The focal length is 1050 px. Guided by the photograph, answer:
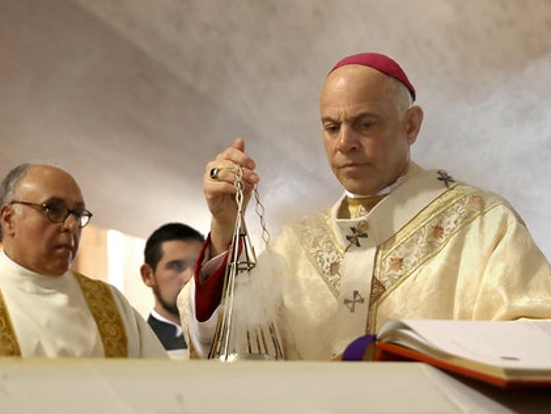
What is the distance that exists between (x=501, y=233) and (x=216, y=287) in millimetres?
781

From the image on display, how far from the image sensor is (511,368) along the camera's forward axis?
3.85ft

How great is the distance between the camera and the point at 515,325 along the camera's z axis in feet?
4.84

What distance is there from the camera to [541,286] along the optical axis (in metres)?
2.60

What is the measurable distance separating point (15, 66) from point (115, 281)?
4.38 feet

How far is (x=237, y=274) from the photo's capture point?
8.10 feet

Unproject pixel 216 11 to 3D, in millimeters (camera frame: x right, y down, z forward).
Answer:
(-348, -1159, 6244)

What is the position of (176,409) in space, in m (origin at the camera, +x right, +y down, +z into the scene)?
(-0.10, 0.21, 1.10)

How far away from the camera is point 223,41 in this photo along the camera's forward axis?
6.25 metres

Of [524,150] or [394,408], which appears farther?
[524,150]

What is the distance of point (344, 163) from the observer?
2876 mm

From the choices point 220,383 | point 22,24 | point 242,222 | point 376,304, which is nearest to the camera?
point 220,383

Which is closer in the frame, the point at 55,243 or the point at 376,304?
the point at 376,304

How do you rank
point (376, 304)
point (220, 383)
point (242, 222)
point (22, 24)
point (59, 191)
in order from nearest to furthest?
point (220, 383) → point (242, 222) → point (376, 304) → point (59, 191) → point (22, 24)

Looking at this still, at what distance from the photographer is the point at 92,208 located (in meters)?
5.95

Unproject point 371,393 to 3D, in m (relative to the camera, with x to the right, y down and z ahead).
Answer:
(0.11, 0.21, 1.20)

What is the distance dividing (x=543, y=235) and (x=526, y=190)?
0.30m

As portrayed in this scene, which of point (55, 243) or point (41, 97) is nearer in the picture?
point (55, 243)

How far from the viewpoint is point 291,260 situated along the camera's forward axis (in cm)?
304

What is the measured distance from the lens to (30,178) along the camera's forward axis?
11.9 feet

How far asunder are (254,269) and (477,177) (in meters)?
4.20

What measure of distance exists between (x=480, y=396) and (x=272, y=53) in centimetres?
520

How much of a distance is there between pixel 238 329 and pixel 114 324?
137 cm
